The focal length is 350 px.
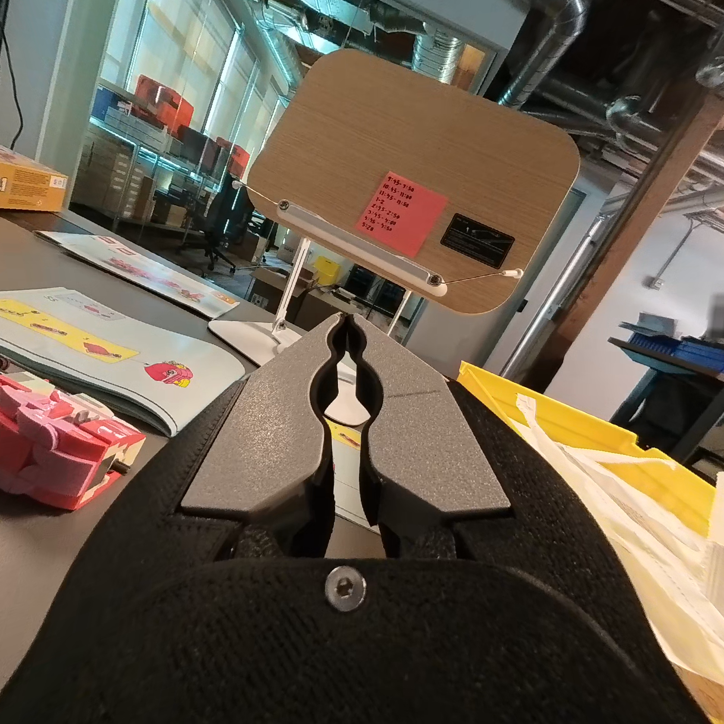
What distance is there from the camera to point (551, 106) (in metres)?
3.087

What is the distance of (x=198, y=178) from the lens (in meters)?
4.171

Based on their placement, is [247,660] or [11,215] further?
[11,215]

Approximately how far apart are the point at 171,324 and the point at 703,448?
305.2 centimetres

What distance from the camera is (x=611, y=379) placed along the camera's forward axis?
4.245m

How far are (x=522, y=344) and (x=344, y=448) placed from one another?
163.12 inches

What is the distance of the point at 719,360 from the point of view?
5.452ft

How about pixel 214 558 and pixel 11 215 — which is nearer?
pixel 214 558

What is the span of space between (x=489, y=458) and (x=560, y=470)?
8.43 inches

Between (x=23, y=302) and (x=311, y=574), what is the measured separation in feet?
1.159

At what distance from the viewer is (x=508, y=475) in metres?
0.073

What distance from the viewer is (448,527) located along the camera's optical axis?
64 millimetres

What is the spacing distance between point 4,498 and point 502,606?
0.197 metres

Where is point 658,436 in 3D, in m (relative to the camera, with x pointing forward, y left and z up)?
(2.120, -1.717, -0.429)

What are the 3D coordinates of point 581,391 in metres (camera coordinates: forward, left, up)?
(4.305, -2.616, -0.345)

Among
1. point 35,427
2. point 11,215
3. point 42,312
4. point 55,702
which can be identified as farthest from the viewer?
point 11,215

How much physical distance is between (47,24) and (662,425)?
4.739m

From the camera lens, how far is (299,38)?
12.486 feet

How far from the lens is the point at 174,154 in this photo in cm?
353.1

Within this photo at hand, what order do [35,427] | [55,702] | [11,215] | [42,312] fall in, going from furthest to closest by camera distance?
[11,215]
[42,312]
[35,427]
[55,702]

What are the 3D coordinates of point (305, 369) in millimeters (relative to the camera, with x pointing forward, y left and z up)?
(101, 17, -2)

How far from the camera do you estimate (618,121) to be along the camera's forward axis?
2.568 meters

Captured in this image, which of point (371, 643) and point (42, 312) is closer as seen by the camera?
point (371, 643)
